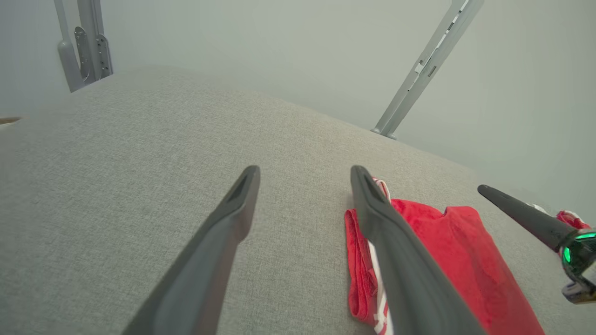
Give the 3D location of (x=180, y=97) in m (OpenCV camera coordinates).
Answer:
(-0.186, -0.098, 0.358)

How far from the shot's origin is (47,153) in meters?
0.221

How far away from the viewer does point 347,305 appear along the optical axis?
0.668 ft

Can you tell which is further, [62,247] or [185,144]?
[185,144]

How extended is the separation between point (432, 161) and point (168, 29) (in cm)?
82.1

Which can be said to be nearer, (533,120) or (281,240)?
(281,240)

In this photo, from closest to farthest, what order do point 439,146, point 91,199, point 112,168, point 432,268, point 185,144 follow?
point 432,268, point 91,199, point 112,168, point 185,144, point 439,146

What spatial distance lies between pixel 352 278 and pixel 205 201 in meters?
0.165

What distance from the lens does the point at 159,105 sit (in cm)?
32.8

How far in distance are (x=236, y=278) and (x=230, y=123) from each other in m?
0.222

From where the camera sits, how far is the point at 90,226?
18.5cm

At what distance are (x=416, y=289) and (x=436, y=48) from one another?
31.02 inches

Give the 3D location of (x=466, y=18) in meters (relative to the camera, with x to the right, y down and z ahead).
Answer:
(0.462, -0.384, 0.596)

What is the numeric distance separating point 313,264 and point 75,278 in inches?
7.54

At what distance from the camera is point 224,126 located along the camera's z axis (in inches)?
12.97

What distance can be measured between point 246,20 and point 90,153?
1.908ft

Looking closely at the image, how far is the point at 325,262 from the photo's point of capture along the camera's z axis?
22.5cm

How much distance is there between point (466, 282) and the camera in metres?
0.223

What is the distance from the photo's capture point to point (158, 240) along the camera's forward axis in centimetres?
19.4

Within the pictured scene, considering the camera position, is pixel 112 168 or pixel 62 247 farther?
pixel 112 168

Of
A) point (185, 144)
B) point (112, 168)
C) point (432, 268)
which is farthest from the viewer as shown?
point (185, 144)

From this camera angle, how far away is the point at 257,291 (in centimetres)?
19.0

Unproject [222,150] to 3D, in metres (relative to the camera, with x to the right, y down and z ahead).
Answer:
(-0.096, -0.012, 0.292)
